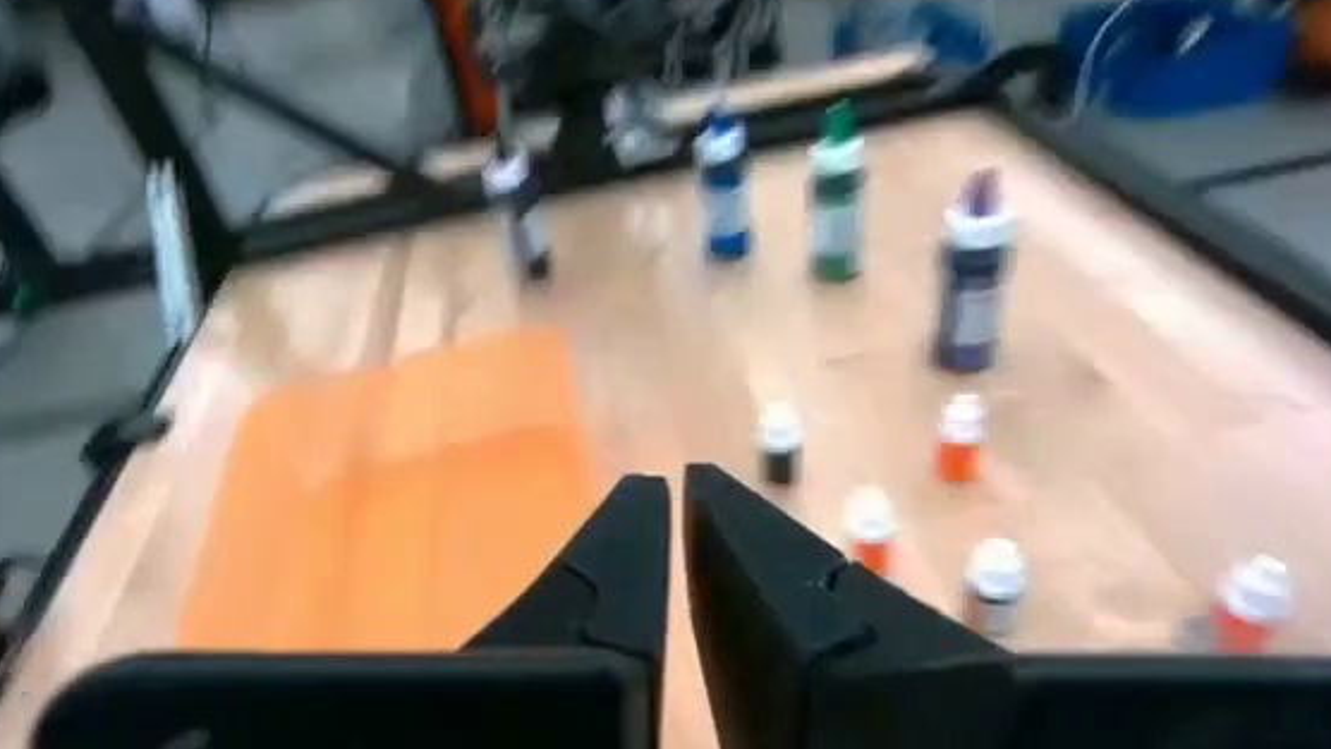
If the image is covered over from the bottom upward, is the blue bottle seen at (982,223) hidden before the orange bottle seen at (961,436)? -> no
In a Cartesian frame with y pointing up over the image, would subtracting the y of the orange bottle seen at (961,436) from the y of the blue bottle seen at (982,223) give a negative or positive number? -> positive
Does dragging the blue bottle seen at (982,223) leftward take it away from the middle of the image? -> no
